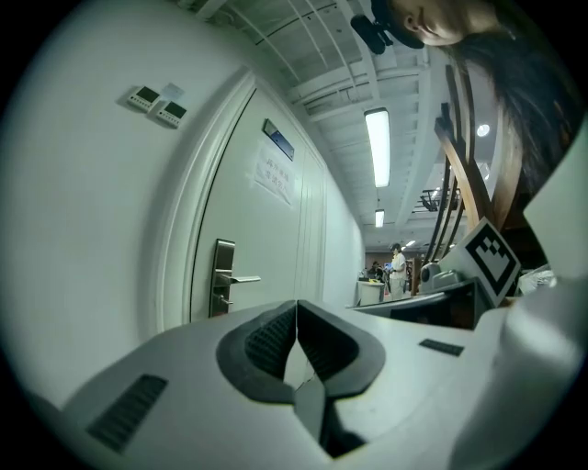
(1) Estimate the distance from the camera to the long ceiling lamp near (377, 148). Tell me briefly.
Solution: Approximately 116.7 centimetres.
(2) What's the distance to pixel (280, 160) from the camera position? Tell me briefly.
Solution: Maybe 74.0 centimetres.
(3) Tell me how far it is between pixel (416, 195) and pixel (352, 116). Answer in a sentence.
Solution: I'd say 193.2 centimetres.
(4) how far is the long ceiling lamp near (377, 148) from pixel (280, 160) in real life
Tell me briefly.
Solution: About 112.0 centimetres apart.
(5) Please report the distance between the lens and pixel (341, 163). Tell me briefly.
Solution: 194.5 centimetres, roughly.
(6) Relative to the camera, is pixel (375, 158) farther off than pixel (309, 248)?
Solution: Yes
